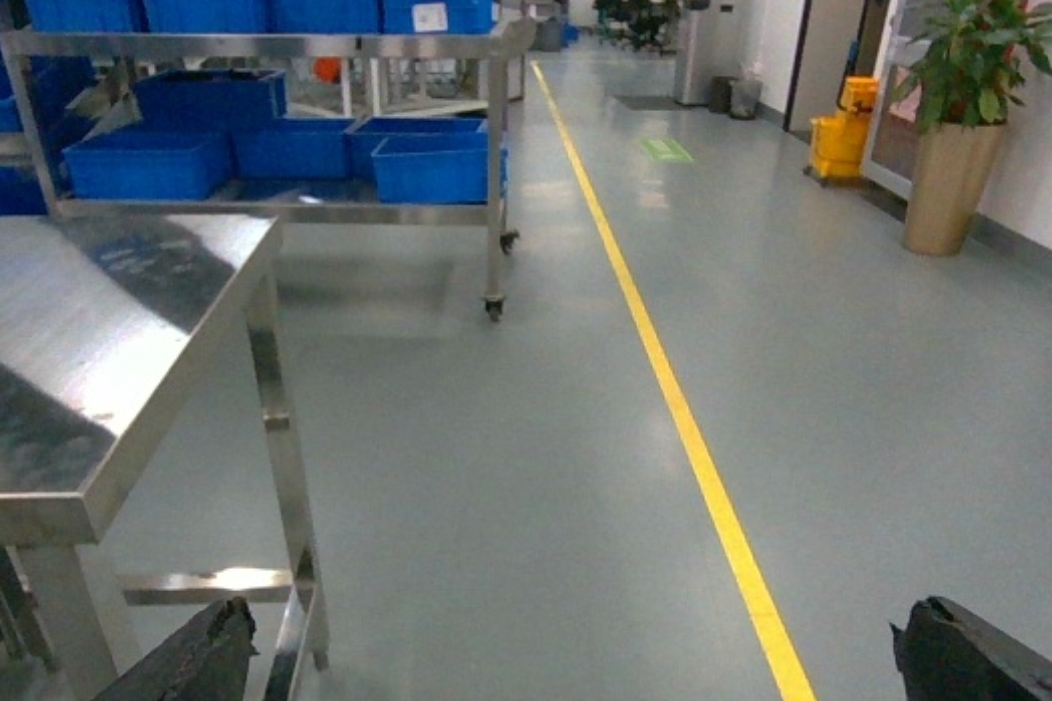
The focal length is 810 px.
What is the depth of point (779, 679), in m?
1.40
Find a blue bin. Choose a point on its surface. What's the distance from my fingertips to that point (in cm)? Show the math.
Where the fingertips would meet: pixel (569, 621), depth ≈ 10.1 cm
Blue bin: pixel (175, 11), depth ≈ 238.3 cm
Forward = object depth − fingertip depth = 238.3 − 10.1 = 228.2 cm
Right of the fingertips ≈ -96.3 cm
Down from the fingertips ≈ -129.4 cm
Straight-line distance = √(forward² + right² + down²) = √(228.2² + (-96.3)² + (-129.4)²) = 279.5 cm
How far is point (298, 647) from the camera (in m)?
1.20
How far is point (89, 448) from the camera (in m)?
0.54
